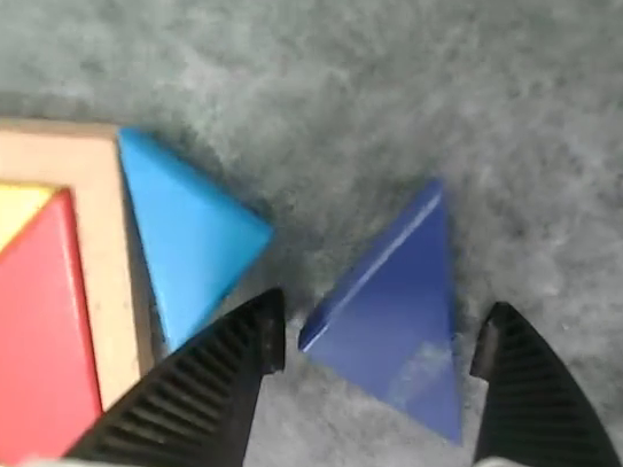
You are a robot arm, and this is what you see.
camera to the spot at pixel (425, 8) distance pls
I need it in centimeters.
I'd estimate 9.4 cm.

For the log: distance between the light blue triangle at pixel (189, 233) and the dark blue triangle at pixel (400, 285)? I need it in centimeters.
roughly 4.5 cm

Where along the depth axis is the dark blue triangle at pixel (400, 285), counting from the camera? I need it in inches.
Looks like 4.3 in.

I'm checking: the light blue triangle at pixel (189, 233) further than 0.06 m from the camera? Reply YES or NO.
YES

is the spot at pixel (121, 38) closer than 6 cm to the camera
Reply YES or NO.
NO

